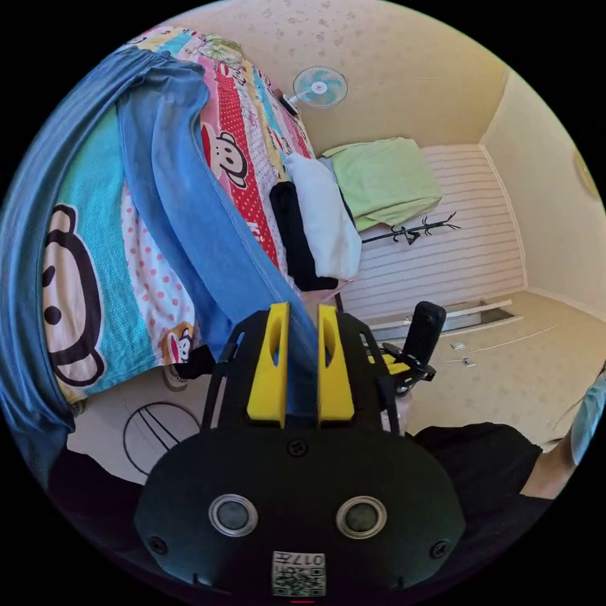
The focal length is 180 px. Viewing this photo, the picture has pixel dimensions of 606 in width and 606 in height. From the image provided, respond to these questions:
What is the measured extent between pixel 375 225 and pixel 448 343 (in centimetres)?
156.8

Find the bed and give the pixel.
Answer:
(243, 136)

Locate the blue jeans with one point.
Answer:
[182,209]

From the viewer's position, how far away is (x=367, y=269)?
7.612ft

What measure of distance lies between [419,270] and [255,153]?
90.17 inches

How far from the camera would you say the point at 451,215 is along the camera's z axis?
161.0 centimetres

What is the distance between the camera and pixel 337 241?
18.14 inches

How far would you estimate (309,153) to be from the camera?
89.1 cm

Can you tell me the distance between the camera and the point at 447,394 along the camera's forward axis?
2.320 feet

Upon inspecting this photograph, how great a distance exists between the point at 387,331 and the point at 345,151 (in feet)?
6.780

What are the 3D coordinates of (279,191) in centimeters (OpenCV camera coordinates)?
(-7.7, -34.7, 45.7)

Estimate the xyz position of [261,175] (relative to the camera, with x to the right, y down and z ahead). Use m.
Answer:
(-0.130, -0.396, 0.433)

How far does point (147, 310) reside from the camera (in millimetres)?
164

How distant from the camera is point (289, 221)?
46.4cm

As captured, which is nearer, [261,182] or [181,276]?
[181,276]

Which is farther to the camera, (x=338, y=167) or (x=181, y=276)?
(x=338, y=167)

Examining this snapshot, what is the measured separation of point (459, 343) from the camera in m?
1.098

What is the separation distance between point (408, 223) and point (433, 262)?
60.0cm

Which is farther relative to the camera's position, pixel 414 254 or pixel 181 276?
pixel 414 254
